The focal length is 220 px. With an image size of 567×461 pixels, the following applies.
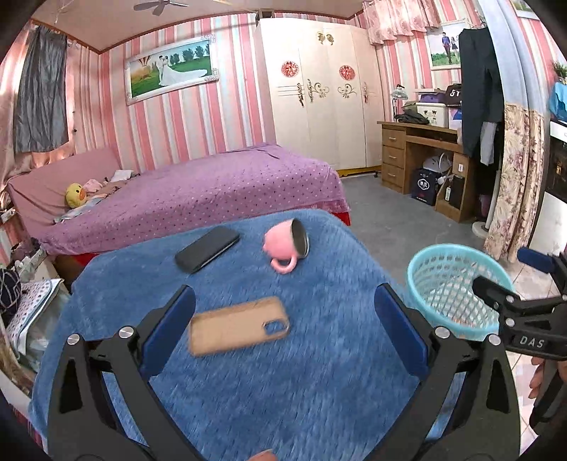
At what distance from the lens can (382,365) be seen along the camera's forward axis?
0.210 metres

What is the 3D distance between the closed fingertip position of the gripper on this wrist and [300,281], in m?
0.253

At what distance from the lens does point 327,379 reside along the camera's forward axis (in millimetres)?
210

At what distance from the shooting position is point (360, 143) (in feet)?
8.609

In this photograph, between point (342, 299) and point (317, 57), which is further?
point (317, 57)

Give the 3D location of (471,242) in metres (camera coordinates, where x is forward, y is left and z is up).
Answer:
(1.118, -1.331, -0.119)

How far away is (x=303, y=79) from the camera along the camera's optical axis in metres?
2.135

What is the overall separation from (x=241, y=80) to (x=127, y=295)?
300.0cm

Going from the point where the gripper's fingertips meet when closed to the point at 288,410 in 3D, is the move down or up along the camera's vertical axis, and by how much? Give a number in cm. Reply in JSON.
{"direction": "down", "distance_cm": 16.9}

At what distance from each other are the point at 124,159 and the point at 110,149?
29.1 cm

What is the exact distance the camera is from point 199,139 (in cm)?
266.5

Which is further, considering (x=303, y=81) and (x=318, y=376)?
(x=303, y=81)

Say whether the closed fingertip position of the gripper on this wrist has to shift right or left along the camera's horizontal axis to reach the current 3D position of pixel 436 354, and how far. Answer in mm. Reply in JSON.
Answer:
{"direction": "right", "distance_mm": 55}

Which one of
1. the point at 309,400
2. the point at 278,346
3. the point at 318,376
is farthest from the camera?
the point at 278,346

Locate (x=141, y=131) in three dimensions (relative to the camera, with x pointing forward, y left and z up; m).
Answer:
(2.353, 1.954, 1.306)

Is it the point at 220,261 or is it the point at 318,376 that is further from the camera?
the point at 220,261

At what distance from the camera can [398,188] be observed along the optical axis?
2.068 meters

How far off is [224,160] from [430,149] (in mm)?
2026

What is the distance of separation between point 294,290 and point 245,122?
9.442 ft

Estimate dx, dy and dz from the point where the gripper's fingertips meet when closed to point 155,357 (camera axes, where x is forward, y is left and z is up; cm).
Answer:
(-6.6, 5.0, -1.7)

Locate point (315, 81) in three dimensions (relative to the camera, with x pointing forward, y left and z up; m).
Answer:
(2.174, -0.377, 1.709)

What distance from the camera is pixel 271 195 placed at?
1133 millimetres

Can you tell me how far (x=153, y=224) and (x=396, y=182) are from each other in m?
2.221

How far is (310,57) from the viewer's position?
2.033 metres

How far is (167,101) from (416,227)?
3.188 m

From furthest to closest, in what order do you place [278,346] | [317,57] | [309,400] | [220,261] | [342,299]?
[317,57] → [220,261] → [342,299] → [278,346] → [309,400]

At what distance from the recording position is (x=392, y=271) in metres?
1.069
